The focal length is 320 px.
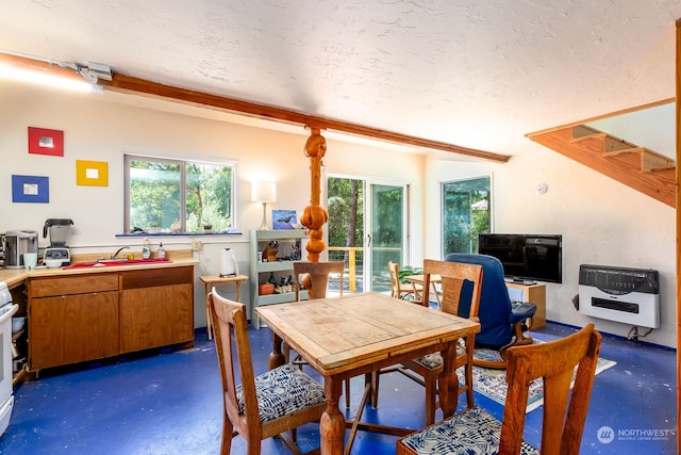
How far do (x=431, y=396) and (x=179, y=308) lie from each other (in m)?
2.57

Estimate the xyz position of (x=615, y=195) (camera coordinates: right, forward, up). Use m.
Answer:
(3.15, 3.64, 0.37)

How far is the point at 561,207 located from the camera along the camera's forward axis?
411 cm

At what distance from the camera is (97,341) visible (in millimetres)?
2846

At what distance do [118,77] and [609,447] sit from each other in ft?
13.0

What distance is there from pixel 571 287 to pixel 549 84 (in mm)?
2820

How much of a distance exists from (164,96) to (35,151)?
1.71 metres

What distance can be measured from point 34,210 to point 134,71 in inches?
76.8

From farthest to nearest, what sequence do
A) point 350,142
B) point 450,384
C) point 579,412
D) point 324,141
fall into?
1. point 350,142
2. point 324,141
3. point 450,384
4. point 579,412

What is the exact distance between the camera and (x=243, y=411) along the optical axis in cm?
143

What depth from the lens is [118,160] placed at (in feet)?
11.2

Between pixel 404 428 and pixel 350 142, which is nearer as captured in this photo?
pixel 404 428

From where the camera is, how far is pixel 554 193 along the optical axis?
164 inches

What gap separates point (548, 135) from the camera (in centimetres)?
352

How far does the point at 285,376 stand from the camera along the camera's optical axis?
1689mm

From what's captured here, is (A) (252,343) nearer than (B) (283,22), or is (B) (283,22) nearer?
(B) (283,22)

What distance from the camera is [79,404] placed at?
230cm

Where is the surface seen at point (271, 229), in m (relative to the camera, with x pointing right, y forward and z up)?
(-0.92, 4.26, -0.03)

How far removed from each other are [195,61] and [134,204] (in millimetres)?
2187

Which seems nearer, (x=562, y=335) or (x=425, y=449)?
(x=425, y=449)

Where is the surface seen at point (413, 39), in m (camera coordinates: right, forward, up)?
(0.42, 1.84, 1.08)

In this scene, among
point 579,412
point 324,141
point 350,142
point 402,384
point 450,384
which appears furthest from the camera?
point 350,142

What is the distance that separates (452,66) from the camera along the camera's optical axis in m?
2.15
